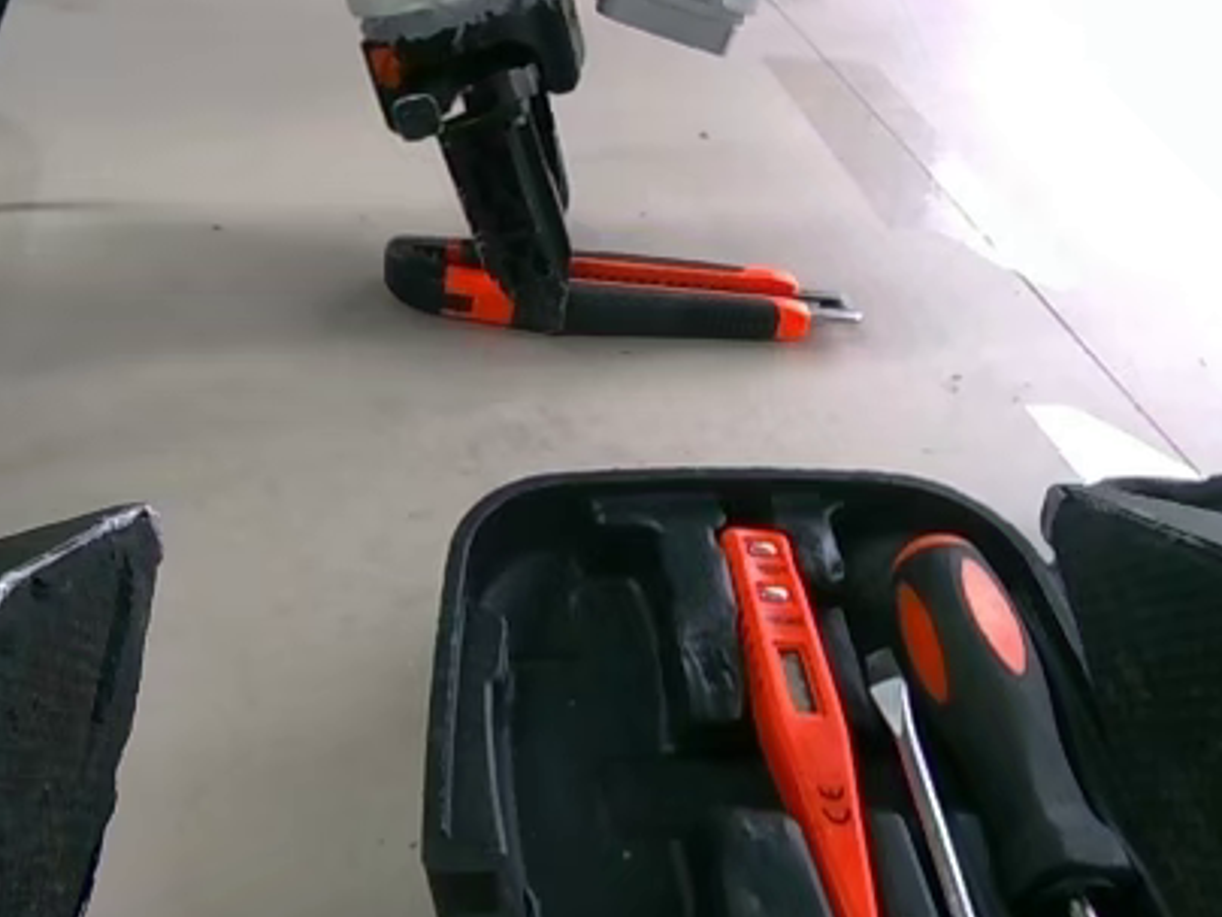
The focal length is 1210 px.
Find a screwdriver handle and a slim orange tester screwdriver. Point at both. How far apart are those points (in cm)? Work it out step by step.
Screwdriver handle: pixel (975, 667), depth ≈ 23.7 cm
Slim orange tester screwdriver: pixel (793, 691), depth ≈ 23.7 cm
Difference in the image plane ≈ 3.6 cm
Depth difference = 23.7 - 23.7 = 0.0 cm
Distance = √(difference in the image plane² + depth difference²) = √(3.6² + 0.0²) = 3.6 cm
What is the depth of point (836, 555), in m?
0.27
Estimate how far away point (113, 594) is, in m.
0.09
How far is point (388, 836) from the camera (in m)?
0.23
